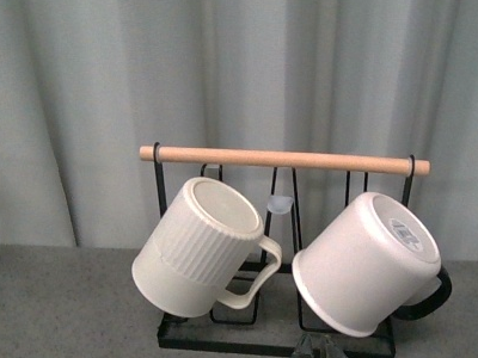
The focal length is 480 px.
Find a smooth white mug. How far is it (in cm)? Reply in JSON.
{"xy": [209, 228], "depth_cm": 35.6}
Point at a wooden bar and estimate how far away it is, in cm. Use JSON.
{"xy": [238, 156], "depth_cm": 41.6}
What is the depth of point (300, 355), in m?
0.09
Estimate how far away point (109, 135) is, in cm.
52.2
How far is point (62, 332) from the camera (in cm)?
47.4
